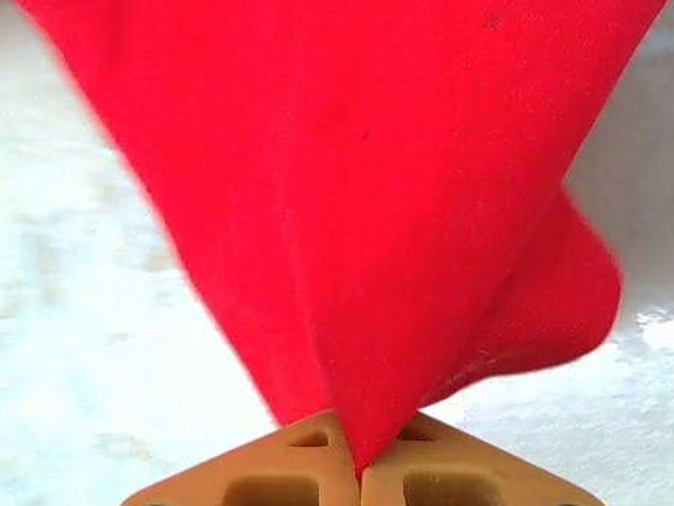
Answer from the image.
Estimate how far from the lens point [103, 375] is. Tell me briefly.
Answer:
Roughly 19.4 centimetres from the viewpoint.
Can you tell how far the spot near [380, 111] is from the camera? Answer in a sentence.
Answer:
It's roughly 13.5 centimetres from the lens.
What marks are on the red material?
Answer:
A few small dark specks
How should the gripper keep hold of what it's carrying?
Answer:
Keep the jaws firmly closed
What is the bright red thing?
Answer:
A piece of fabric
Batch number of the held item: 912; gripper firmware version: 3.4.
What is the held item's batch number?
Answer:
The held item's batch number is 912.
